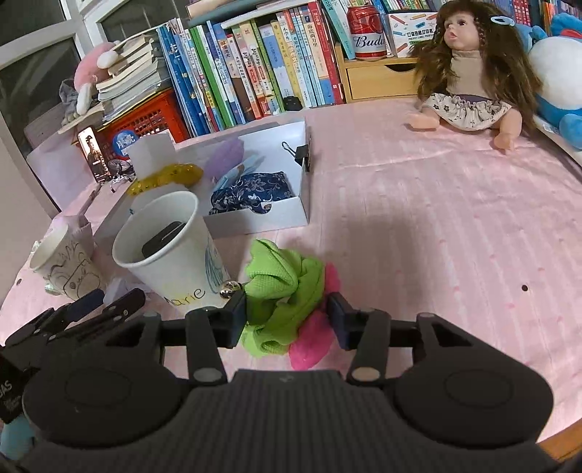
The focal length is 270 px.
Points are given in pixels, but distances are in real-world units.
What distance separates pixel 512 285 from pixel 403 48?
18.64 inches

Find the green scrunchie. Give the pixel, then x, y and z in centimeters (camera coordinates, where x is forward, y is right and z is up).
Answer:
(284,291), at (14.0, -0.2, -3.1)

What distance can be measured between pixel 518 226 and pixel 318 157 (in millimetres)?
264

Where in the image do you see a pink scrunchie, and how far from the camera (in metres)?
(313, 335), 0.133 metres

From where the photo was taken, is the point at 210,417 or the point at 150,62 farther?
the point at 150,62

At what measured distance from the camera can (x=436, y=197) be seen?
9.63 inches

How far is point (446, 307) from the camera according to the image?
0.165 metres

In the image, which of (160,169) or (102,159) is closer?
(160,169)

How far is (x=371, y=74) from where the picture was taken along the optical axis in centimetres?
45.3

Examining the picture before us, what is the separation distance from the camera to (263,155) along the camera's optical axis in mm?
397

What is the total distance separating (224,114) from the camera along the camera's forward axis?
0.586 metres

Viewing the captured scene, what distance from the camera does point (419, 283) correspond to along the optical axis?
0.614 feet

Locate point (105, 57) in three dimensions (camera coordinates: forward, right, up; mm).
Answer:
(433, -435, 418)

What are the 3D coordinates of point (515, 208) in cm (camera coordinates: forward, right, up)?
(20.2, 23.0, 2.4)

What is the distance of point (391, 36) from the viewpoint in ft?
1.317

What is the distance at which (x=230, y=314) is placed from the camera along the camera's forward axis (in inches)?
4.18

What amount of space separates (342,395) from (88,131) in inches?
30.12

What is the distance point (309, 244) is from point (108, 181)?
2.044 feet

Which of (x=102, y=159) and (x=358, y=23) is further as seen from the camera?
(x=102, y=159)
